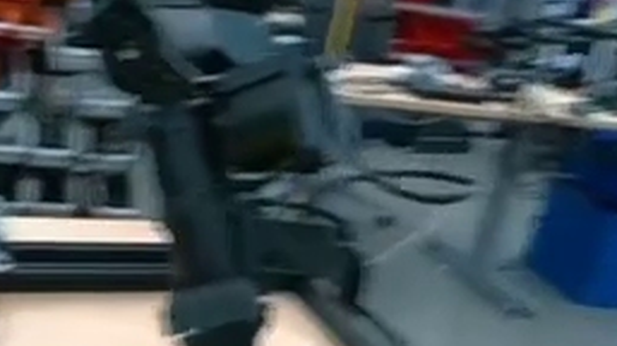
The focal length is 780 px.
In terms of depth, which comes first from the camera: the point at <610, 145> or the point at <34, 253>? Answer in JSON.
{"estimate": "point at <34, 253>"}
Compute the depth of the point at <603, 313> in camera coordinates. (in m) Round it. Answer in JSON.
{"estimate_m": 3.4}
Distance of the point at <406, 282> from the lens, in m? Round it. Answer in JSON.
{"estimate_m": 3.3}
